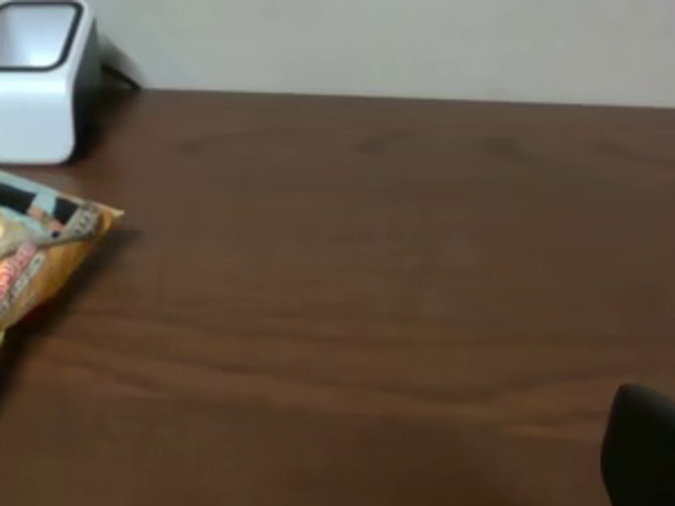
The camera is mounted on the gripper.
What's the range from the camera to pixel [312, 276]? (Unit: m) 0.401 m
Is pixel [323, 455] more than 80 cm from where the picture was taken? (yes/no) No
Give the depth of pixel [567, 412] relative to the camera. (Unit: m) 0.334 m
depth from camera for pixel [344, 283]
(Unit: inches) 15.7 in
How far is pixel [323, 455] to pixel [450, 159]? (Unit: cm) 27.0 cm
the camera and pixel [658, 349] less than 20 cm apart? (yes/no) No
